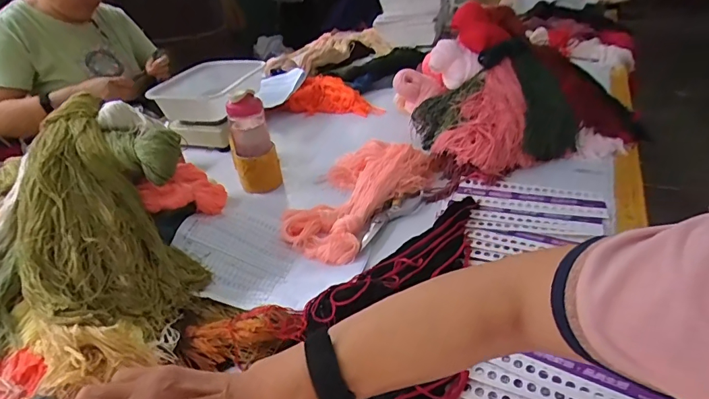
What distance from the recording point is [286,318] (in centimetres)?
54.8

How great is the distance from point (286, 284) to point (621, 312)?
464 mm

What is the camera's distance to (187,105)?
100.4cm

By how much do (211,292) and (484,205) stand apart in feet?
1.556

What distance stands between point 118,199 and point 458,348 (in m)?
0.498

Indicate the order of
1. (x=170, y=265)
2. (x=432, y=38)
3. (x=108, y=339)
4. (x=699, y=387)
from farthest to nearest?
1. (x=432, y=38)
2. (x=170, y=265)
3. (x=108, y=339)
4. (x=699, y=387)

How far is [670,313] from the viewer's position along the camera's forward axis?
0.732 ft

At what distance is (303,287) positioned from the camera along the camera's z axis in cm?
61.8

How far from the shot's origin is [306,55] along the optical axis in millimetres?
1563

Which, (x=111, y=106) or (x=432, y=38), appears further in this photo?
(x=432, y=38)

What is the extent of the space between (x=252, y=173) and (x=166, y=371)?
565mm

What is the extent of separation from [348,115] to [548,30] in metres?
1.419

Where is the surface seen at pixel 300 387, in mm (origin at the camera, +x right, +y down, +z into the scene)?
(-41, 143, 328)

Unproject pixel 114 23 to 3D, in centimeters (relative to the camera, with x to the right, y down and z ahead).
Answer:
(-80.3, -58.9, 144.7)

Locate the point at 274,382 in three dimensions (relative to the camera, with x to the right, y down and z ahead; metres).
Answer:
(-0.060, 0.138, 0.327)

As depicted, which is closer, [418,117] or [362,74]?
[418,117]

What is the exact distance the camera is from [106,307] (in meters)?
0.510

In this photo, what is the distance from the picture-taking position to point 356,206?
764 mm

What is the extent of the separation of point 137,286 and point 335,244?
27.0 cm

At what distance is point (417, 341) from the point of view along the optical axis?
0.333 m

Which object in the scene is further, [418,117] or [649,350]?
[418,117]

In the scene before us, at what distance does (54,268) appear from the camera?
51.1 cm

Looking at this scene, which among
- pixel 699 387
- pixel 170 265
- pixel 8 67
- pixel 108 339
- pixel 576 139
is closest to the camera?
pixel 699 387
